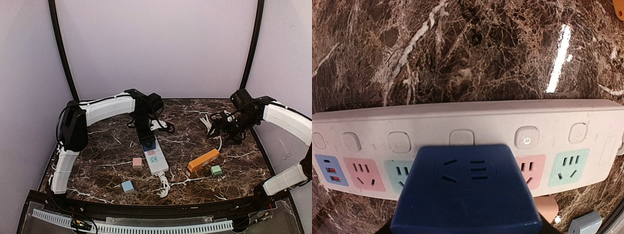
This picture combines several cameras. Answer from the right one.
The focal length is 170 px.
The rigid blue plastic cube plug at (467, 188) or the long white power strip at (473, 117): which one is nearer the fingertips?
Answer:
The rigid blue plastic cube plug.
